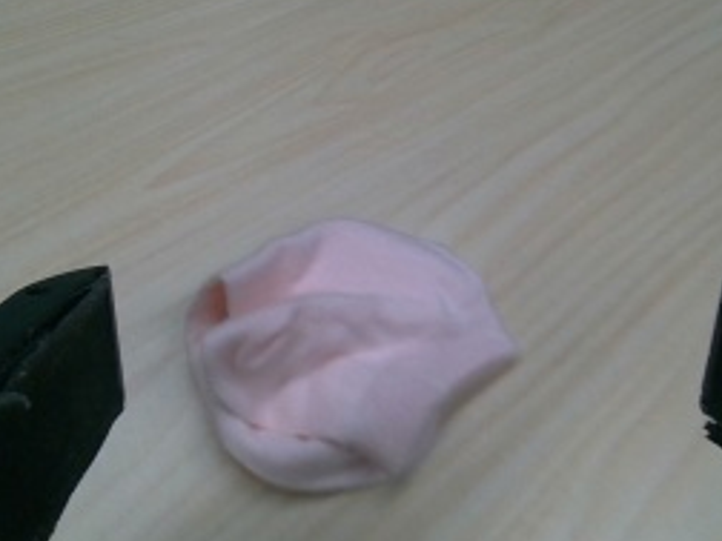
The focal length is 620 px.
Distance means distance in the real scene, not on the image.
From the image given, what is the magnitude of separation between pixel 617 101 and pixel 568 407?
0.462ft

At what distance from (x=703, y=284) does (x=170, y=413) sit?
0.606 ft

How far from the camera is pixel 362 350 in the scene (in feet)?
0.570

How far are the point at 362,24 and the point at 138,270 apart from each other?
5.74 inches

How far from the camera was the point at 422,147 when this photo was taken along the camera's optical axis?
0.237 meters

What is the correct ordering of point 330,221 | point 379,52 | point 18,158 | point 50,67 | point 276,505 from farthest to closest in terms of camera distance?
point 379,52 → point 50,67 → point 18,158 → point 330,221 → point 276,505

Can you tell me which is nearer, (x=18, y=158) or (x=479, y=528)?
(x=479, y=528)

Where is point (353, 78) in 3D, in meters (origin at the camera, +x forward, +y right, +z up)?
(0.250, -0.003, 0.078)

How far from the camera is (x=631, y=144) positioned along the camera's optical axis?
0.250 m

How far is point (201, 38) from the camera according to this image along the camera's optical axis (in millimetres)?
251

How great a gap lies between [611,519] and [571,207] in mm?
108

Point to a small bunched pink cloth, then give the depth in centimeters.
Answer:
(345,350), 17.2 centimeters

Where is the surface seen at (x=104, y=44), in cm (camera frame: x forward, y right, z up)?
(24.3, -10.2, 9.0)

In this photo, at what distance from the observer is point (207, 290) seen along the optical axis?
0.177 meters

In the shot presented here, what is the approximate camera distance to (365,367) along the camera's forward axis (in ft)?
0.570

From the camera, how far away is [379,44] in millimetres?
262

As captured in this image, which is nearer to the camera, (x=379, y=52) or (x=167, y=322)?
(x=167, y=322)

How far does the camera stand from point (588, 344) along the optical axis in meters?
0.204
